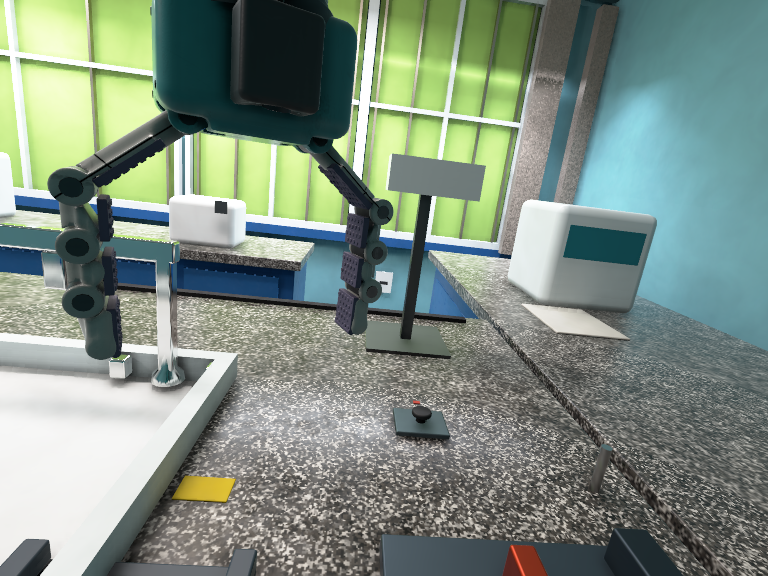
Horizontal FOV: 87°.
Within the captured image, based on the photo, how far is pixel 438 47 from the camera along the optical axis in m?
3.311

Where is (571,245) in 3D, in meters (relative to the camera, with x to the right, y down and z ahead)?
(0.797, -0.181, 1.709)

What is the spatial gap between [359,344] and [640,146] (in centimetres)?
276.8

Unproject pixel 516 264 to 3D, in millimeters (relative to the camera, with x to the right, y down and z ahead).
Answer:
(681, -121, 2066)

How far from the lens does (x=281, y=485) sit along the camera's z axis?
1.916 ft

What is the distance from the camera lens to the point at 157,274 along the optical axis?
2.403 feet

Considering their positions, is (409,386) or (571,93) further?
(571,93)

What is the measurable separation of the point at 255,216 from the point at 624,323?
2.938m

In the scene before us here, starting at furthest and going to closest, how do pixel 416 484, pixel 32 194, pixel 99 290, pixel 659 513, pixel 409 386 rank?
pixel 32 194
pixel 409 386
pixel 659 513
pixel 416 484
pixel 99 290

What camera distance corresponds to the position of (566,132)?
3.581 meters

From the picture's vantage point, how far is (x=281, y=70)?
153 millimetres

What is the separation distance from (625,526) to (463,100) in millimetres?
3459

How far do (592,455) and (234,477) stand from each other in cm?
62.7

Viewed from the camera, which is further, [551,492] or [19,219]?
[19,219]

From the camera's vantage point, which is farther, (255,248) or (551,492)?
(255,248)

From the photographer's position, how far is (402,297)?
12.815ft

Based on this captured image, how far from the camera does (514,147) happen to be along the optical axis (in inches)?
141.39

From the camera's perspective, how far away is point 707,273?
2.178m

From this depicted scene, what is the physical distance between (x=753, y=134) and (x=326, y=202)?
2.839 metres

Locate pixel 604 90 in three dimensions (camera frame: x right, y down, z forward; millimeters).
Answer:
(1817, -1628, 3314)

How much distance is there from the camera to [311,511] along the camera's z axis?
54.6 centimetres

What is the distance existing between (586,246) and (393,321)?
37.80 inches

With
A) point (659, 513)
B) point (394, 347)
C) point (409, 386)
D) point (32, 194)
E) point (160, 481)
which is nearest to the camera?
point (160, 481)
